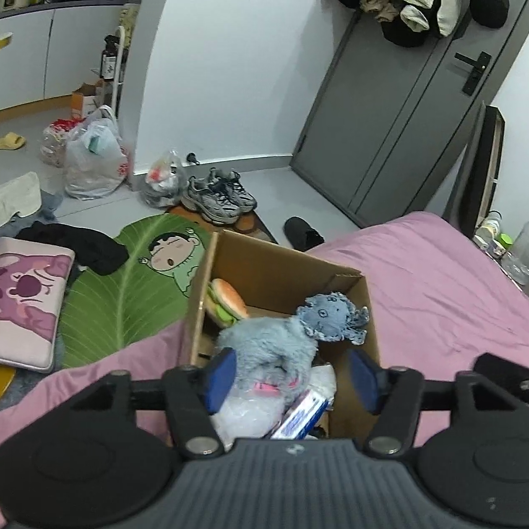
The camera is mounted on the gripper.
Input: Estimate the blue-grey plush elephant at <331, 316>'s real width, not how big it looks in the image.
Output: Close to 6.9 cm.
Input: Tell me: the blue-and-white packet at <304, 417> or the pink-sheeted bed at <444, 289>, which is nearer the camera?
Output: The closer one is the blue-and-white packet.
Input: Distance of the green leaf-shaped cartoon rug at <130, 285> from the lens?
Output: 83.2 cm or so.
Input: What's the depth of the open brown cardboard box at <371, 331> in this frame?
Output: Close to 27.6 cm.
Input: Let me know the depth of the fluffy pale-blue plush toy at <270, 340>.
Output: Roughly 25.7 cm.
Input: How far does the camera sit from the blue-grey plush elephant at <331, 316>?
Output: About 29.0 cm.
